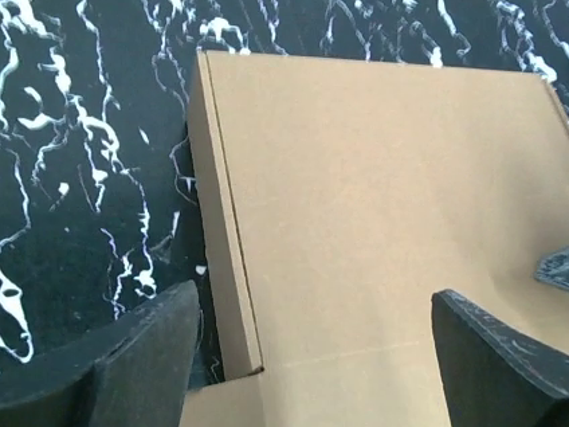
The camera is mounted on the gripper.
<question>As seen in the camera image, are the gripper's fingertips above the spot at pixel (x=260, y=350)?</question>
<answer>Yes.</answer>
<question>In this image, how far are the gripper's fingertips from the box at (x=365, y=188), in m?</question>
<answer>That's about 0.150 m.</answer>
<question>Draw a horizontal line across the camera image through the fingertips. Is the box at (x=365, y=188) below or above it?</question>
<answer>The box at (x=365, y=188) appears above the fingertips in the camera image.</answer>
